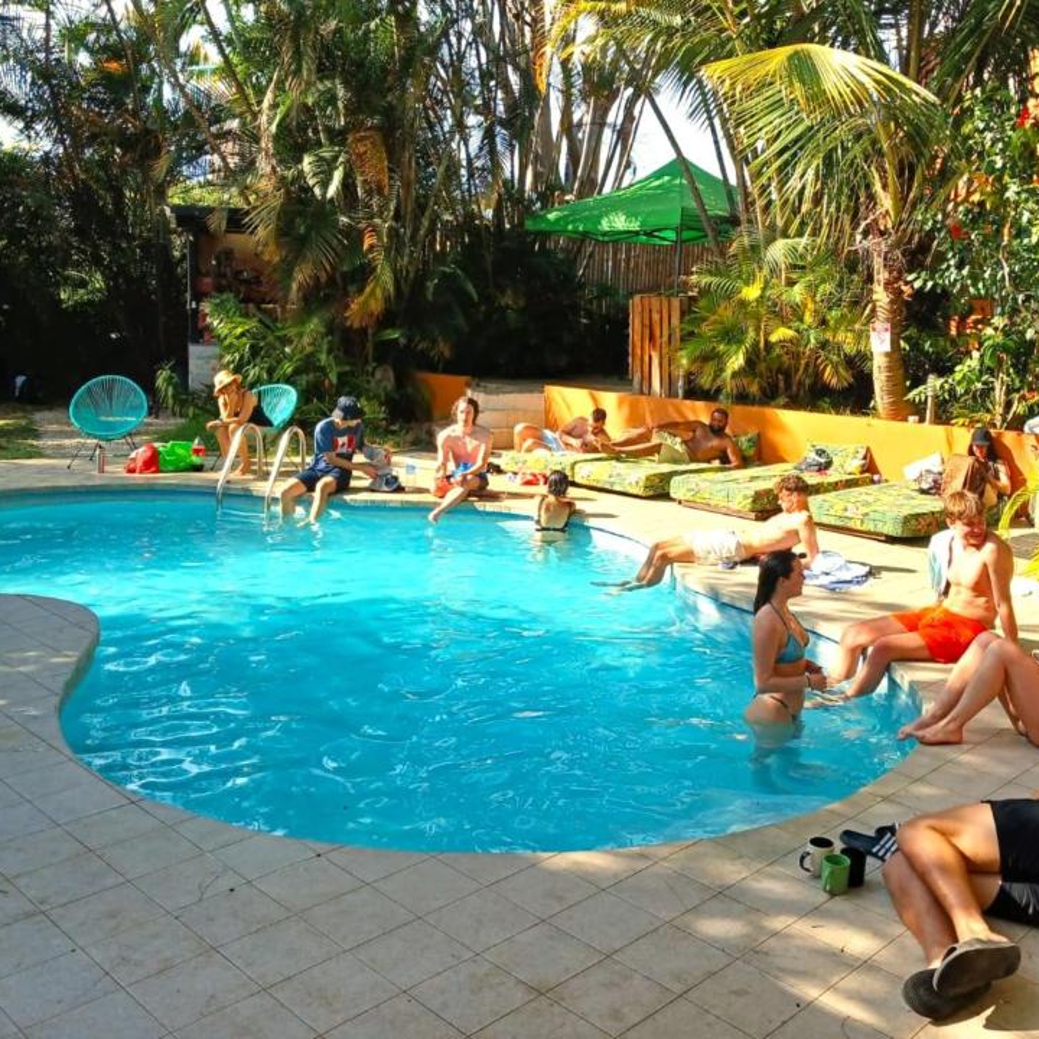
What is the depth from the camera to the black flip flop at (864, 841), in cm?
444.5
